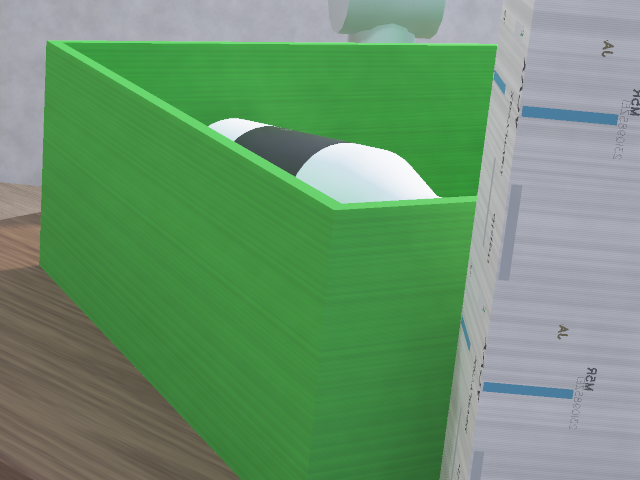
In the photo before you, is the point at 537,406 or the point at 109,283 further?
the point at 109,283

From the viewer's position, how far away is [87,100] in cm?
62.4

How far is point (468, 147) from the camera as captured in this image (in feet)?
2.67

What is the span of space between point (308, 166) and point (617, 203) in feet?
0.81

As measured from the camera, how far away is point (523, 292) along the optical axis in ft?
1.23

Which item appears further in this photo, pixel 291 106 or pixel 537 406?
pixel 291 106

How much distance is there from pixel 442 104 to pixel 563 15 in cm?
44.1

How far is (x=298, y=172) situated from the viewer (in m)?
0.60

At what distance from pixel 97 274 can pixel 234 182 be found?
0.529 ft

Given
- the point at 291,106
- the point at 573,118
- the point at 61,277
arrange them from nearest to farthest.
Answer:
1. the point at 573,118
2. the point at 61,277
3. the point at 291,106

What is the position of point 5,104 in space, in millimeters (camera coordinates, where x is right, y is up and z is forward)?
(-790, 340, 3352)

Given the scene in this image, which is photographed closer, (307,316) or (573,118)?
(573,118)

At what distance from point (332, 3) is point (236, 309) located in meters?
0.42

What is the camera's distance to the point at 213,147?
503mm

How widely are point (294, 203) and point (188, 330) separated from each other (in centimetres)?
10.9

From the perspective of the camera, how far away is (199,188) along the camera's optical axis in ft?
1.70

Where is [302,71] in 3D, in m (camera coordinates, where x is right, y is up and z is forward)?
(-0.010, 0.094, 0.742)

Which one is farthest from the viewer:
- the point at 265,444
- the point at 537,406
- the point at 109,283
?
the point at 109,283

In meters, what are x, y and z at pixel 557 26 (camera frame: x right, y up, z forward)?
(0.063, 0.057, 0.354)

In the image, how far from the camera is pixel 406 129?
2.582 feet

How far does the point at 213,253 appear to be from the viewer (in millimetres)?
509

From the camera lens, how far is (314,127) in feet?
2.48

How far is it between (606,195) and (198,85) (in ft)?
1.25
